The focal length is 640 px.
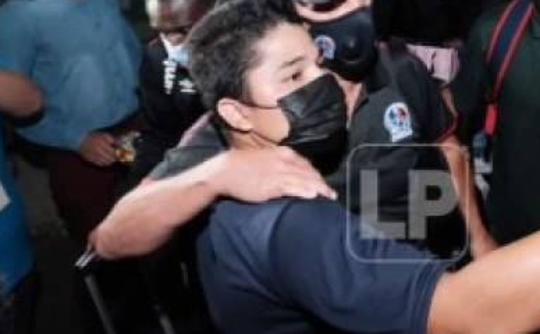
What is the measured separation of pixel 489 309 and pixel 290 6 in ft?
3.41

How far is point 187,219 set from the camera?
170 cm

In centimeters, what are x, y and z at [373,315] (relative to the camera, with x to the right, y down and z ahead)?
(20, 28, 124)

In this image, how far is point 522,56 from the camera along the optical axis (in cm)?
270

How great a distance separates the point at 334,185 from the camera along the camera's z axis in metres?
1.99

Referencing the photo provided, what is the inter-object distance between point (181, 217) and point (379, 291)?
25.4 inches

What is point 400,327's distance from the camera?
1212 millimetres

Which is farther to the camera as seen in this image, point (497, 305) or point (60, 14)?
point (60, 14)

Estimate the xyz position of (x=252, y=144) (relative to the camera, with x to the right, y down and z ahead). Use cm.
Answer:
(-4, -6, 174)

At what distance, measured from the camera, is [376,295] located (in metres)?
1.24

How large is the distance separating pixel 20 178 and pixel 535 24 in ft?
17.5

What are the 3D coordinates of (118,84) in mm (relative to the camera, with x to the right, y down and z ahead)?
(-848, -492, 3849)

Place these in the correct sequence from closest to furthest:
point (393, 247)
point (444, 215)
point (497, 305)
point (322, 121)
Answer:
point (497, 305), point (393, 247), point (322, 121), point (444, 215)

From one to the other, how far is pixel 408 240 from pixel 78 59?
7.70ft

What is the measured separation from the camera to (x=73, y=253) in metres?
5.36

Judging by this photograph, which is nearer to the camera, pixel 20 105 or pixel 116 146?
pixel 20 105

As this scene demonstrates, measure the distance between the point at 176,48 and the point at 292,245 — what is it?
1.90 meters

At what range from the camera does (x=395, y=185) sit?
2.21 metres

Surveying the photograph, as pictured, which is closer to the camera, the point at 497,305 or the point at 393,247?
the point at 497,305

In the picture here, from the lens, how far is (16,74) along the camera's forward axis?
116 inches

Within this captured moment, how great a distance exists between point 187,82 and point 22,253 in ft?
3.22

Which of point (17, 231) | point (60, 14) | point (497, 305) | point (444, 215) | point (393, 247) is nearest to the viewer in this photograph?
point (497, 305)

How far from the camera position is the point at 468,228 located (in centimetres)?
256
